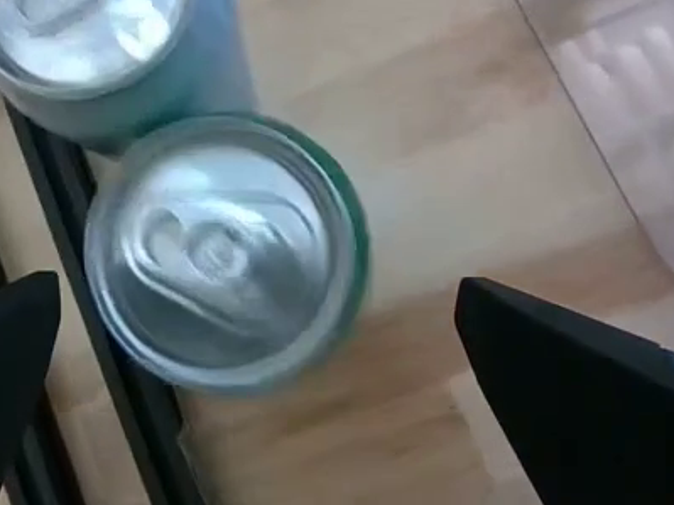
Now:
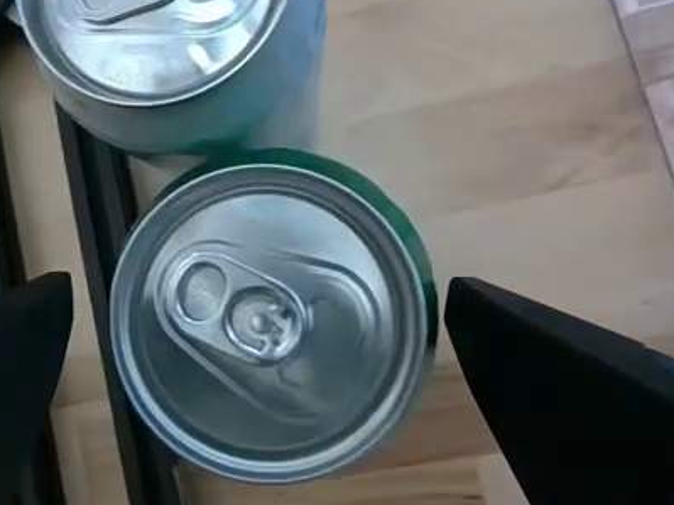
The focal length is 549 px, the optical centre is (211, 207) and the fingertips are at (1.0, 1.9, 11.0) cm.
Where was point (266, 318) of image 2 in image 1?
[219, 249]
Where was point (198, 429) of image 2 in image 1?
[177, 355]
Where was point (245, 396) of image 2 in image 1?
[212, 317]
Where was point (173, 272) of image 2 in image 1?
[135, 225]
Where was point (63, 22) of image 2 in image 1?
[8, 35]
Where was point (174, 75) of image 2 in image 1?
[113, 66]
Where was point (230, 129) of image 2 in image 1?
[167, 104]
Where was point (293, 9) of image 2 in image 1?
out of view
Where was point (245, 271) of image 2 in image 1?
[197, 212]
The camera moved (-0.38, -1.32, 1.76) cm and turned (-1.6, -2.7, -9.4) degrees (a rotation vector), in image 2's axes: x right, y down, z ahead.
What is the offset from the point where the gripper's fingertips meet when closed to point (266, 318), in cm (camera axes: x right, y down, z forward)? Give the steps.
Same point in image 1: (219, 249)
Lens distortion: small
Corrected for the turn = (219, 249) rotated by (1.6, 2.7, 9.4) degrees = (239, 237)
Shift in y = 237 - 318 = -81 px
Pixels from centre = 237 - 207 = 30 px
Depth = (focal length * move down - pixels from centre * move ahead) / shift = (549 * (-1.32) - 30 * 1.76) / (-81) = (-724.68 - 52.8) / (-81) = -777.48 / (-81) = 9.6 cm
Right of the camera = (x - centre x) * depth / focal length = (266 - 211) * 9.6 / 549 = 1.0 cm
Down from the camera = (y - centre y) * depth / focal length = (318 - 207) * 9.6 / 549 = 1.9 cm
From the fingertips = (right, down, depth) - fingertips = (1.0, 1.9, 9.6) - (1.0, 1.9, 11.0) = (0.0, 0.0, -1.4) cm
Between the fingers? yes
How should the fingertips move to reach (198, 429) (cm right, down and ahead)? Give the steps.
Same point in image 1: (177, 355)
Lens distortion: small
Corrected for the turn = (177, 355) rotated by (1.6, 2.7, 9.4) degrees = (181, 333)
Shift in y = 333 - 429 = -96 px
Pixels from centre = 333 - 207 = 126 px
Depth = (focal length * move down - pixels from centre * move ahead) / shift = (549 * (-1.32) - 126 * 1.76) / (-96) = (-724.68 - 221.76) / (-96) = -946.44 / (-96) = 9.9 cm
Right of the camera = (x - centre x) * depth / focal length = (198 - 211) * 9.9 / 549 = -0.2 cm
Down from the camera = (y - centre y) * depth / focal length = (429 - 207) * 9.9 / 549 = 4.0 cm
From the fingertips = (right, down, depth) - fingertips = (-0.2, 4.0, 9.9) - (1.0, 1.9, 11.0) = (-1.2, 2.1, -1.1) cm
Between the fingers? maybe
